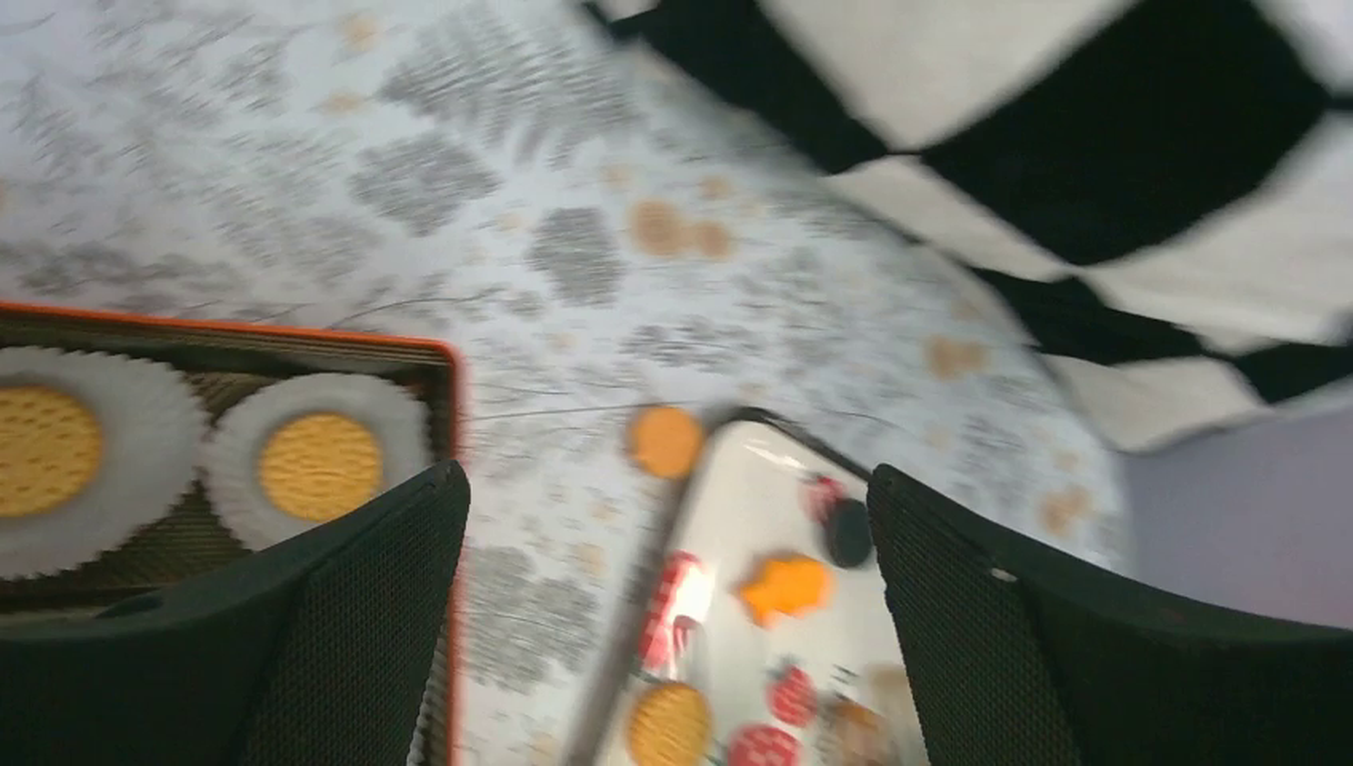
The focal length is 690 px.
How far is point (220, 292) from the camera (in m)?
0.306
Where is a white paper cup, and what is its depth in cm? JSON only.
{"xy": [138, 398], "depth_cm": 27.3}
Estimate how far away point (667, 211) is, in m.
0.439
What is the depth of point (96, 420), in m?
0.264
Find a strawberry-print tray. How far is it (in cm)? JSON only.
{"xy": [782, 677], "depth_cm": 42.1}
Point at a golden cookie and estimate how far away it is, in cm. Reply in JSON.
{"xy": [48, 426], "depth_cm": 25.4}
